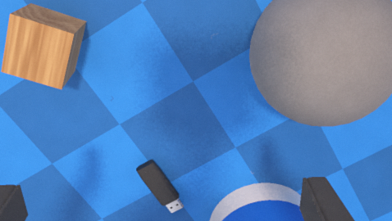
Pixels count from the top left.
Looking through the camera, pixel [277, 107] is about 5.9 inches away.
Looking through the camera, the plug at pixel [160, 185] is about 8.0 inches away.
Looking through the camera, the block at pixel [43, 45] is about 6.0 inches away.
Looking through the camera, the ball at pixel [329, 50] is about 5.0 inches away.
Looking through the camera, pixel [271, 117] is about 7.7 inches away.
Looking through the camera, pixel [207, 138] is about 7.8 inches away.
